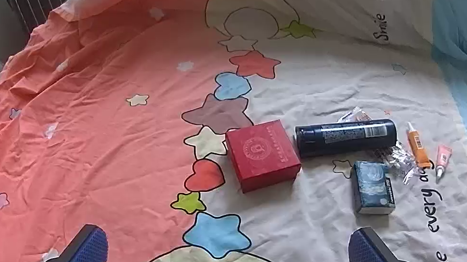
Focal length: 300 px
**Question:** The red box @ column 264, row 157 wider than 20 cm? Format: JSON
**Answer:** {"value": false}

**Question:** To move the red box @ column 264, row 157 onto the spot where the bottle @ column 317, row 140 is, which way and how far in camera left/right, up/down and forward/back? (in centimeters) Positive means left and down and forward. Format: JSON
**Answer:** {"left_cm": -6.9, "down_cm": -1.9, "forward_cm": 2.3}

